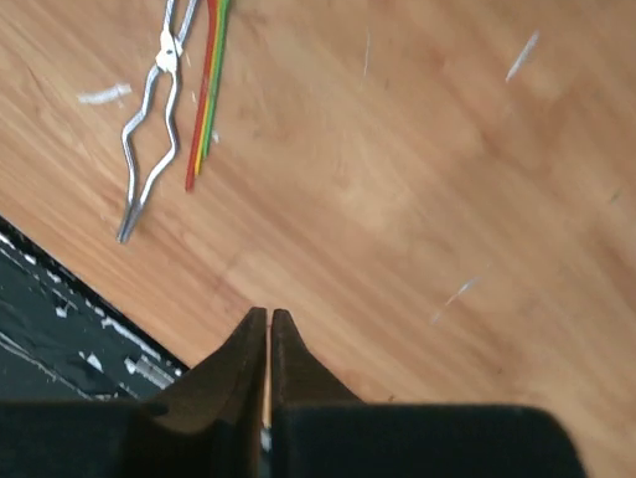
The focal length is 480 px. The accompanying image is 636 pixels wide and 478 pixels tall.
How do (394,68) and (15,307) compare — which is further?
(15,307)

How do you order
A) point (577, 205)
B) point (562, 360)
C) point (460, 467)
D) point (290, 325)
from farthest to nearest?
point (562, 360) > point (577, 205) > point (290, 325) > point (460, 467)

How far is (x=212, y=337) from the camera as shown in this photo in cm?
33.6

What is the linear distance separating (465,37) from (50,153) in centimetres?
26.4

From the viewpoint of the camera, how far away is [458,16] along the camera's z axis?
0.930 feet

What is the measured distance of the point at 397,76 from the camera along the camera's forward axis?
29.2cm

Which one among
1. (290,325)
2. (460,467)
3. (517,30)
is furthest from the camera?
(517,30)

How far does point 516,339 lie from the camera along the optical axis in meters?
0.340

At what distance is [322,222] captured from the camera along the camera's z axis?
315mm

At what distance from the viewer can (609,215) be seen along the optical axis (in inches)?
12.48

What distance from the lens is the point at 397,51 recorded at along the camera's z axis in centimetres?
28.8

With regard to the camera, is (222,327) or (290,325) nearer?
(290,325)

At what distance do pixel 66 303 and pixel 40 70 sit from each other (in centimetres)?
15.4

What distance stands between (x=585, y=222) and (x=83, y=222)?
0.328 meters

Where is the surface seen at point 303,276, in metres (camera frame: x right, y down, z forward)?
(-0.010, 0.025, 0.325)

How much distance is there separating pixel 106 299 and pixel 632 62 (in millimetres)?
364

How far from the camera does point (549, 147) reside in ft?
0.999

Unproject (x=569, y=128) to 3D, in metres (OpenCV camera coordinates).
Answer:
(0.152, -0.067, 0.302)

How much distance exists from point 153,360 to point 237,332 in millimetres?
255

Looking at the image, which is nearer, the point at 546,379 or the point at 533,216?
the point at 533,216

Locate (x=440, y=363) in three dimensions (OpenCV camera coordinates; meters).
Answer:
(0.087, 0.088, 0.344)

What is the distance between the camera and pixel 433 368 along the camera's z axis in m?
0.345

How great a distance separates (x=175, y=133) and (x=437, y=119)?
0.527 feet
